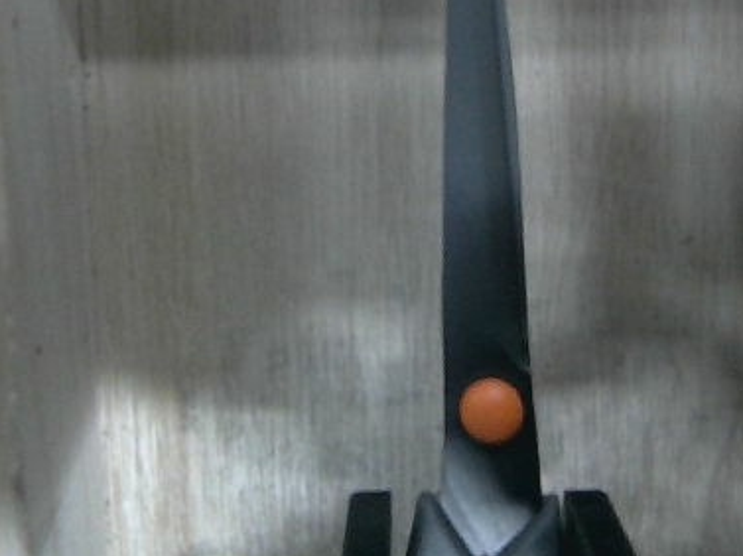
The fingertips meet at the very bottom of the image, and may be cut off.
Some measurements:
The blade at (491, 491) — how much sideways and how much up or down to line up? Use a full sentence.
Centering the claw on the blade at (491, 491) means moving it 0.1 centimeters right and 1.6 centimeters up.
